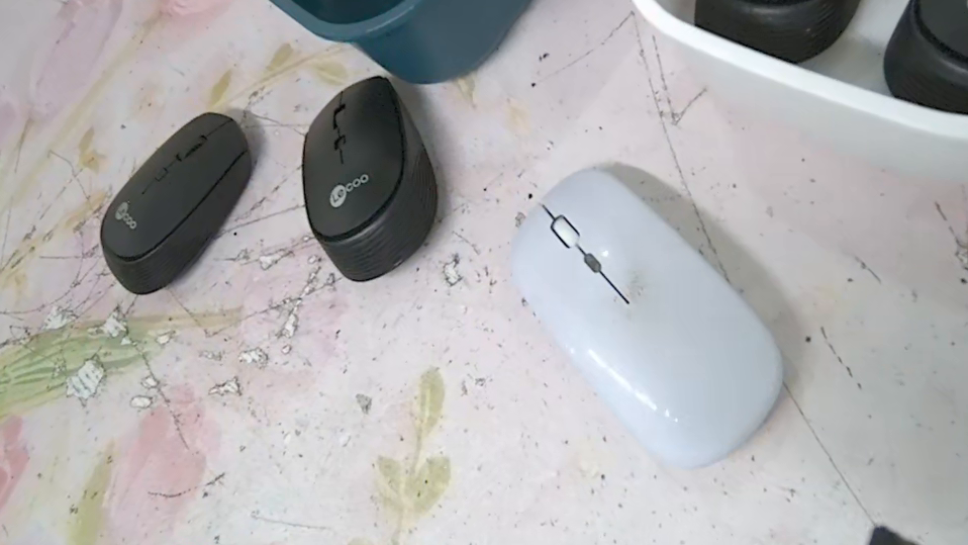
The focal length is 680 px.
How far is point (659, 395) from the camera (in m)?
0.22
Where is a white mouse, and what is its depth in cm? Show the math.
Position in the image: (655, 326)
Opposite edges: (542, 200), (749, 436)
Span in the image = sqrt((749 - 542)^2 + (436 - 200)^2) = 314 px
Real span: about 10.8 cm
Depth = focal length * real span / span in the image = 680 * 10.8 / 314 = 23.4 cm
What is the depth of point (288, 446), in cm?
30.0
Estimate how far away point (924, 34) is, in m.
0.22
